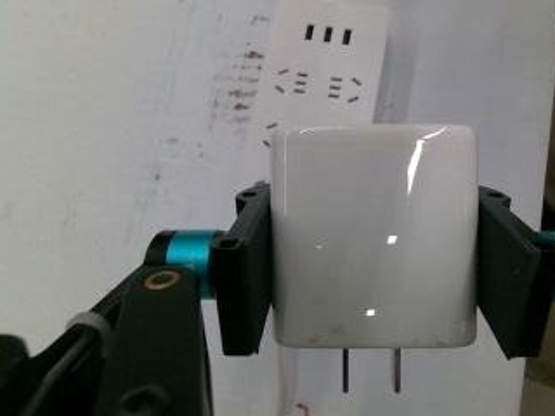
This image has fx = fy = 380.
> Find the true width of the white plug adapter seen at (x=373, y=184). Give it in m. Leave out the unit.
0.049
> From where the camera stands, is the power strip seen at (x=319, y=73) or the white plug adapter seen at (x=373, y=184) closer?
white plug adapter
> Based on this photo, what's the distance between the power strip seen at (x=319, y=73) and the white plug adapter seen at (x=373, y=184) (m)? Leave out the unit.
0.205
